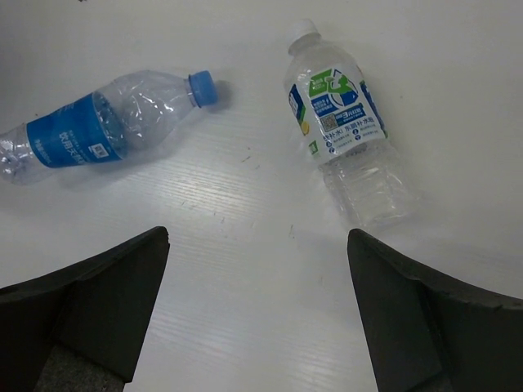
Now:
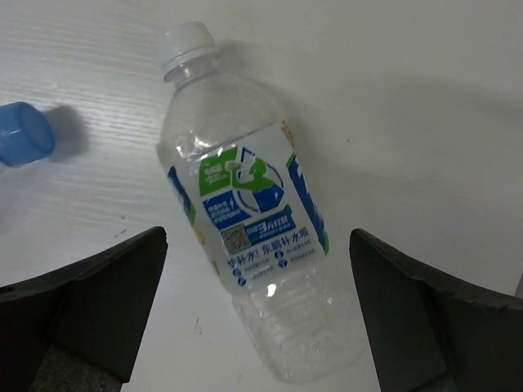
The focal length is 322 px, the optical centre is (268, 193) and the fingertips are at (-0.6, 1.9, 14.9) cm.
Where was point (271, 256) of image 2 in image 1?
[350, 132]
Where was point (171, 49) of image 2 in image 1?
[294, 30]
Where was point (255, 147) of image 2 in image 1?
[341, 69]
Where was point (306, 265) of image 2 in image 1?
[372, 141]
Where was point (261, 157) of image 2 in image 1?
[344, 75]
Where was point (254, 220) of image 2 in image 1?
[340, 111]
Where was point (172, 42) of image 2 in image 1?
[295, 27]
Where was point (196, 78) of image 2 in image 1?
[306, 48]
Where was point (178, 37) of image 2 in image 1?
[298, 24]
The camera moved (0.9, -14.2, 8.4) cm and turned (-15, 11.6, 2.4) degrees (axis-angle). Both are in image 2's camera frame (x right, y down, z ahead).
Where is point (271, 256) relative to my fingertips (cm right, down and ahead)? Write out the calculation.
Same point in image 1: (350, 132)
Lens distortion: small
Corrected for the turn = (350, 132) rotated by (15, -11.6, -2.4) degrees = (282, 39)
Parallax in y = 39 - 256 = -217 px
Pixels from centre = 39 - 193 = -154 px
Depth = (focal length × move down - pixels from centre × move ahead) / parallax = (322 × (-14.2) - (-154) × 8.4) / (-217) = (-4572.4 - (-1293.6)) / (-217) = -3278.8 / (-217) = 15.1 cm
Right of the camera = (x - centre x) × depth / focal length = (271 - 268) × 15.1 / 322 = 0.1 cm
Down from the camera = (y - centre y) × depth / focal length = (256 - 193) × 15.1 / 322 = 3.0 cm
From the fingertips = (right, down, depth) - fingertips = (0.1, 3.0, 15.1) - (-0.6, 1.9, 14.9) = (0.7, 1.1, 0.2) cm
Between the fingers? yes
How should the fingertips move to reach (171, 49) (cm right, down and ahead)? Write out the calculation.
Same point in image 1: (294, 30)
Lens distortion: small
Corrected for the turn = (294, 30) rotated by (15, -11.6, -2.4) degrees = (216, -97)
Parallax in y = -97 - 49 = -146 px
Pixels from centre = -97 - 193 = -290 px
Depth = (focal length × move down - pixels from centre × move ahead) / parallax = (322 × (-14.2) - (-290) × 8.4) / (-146) = (-4572.4 - (-2436)) / (-146) = -2136.4 / (-146) = 14.6 cm
Right of the camera = (x - centre x) × depth / focal length = (171 - 268) × 14.6 / 322 = -4.4 cm
Down from the camera = (y - centre y) × depth / focal length = (49 - 193) × 14.6 / 322 = -6.5 cm
From the fingertips = (right, down, depth) - fingertips = (-4.4, -6.5, 14.6) - (-0.6, 1.9, 14.9) = (-3.8, -8.4, -0.3) cm
Between the fingers? no
